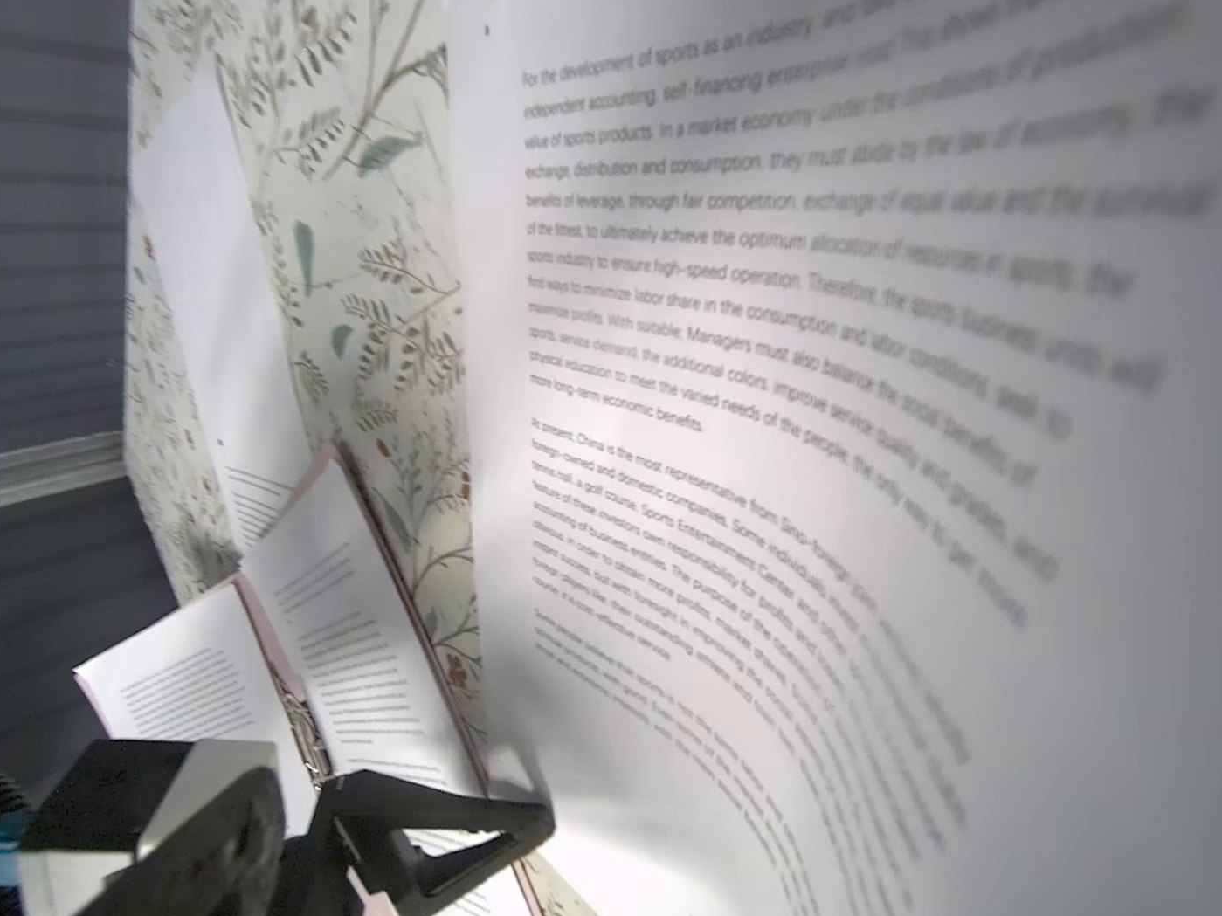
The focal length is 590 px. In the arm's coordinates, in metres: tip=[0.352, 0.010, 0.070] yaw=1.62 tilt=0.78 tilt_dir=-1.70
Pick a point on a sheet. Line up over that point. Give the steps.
Sheet: pixel (186, 168)
Going straight down, the gripper lands at: (762, 626)
Error right in the image ~ -0.367 m
Error up in the image ~ 0.116 m
Image right, in the arm's axes = (cos(yaw), sin(yaw)) = (cos(1.62), sin(1.62)) = (-0.049, 0.999)
Image up, in the arm's axes = (-sin(yaw), cos(yaw)) = (-0.999, -0.049)
Move = error right * image right + error up * image up = -0.367 * (-0.049, 0.999) + 0.116 * (-0.999, -0.049) = (-0.098, -0.372) m
New position = tip + move = (0.352, 0.010) + (-0.098, -0.372) = (0.254, -0.362) m
Length of the move = sqrt((-0.098)**2 + (-0.372)**2) = 0.385 m
Lined up before the move (within 0.02 m)? 0.385 >= 0.02, so no
